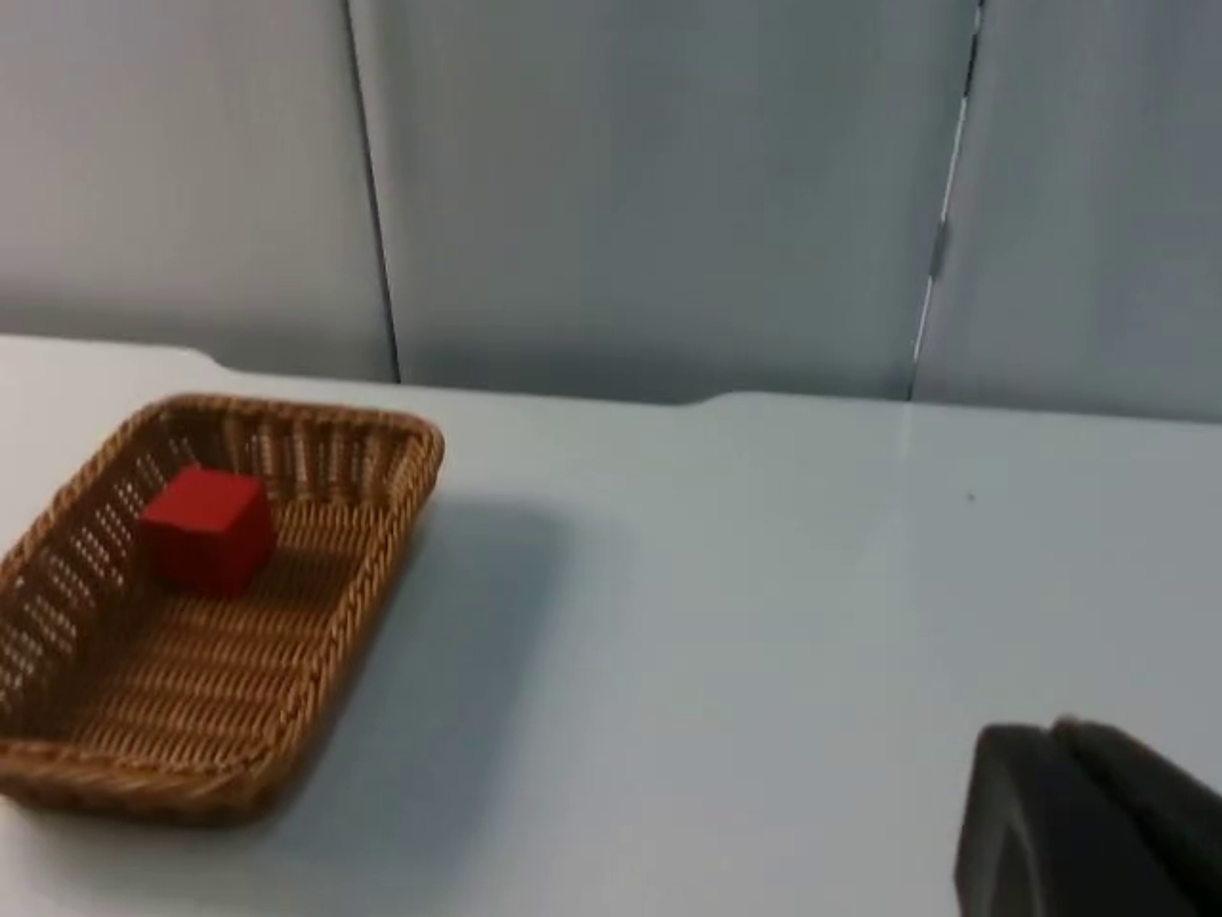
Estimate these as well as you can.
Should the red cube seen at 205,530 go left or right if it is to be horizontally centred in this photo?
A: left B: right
B

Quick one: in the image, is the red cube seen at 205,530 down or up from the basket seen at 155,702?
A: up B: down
A

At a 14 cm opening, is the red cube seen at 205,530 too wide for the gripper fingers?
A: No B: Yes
A

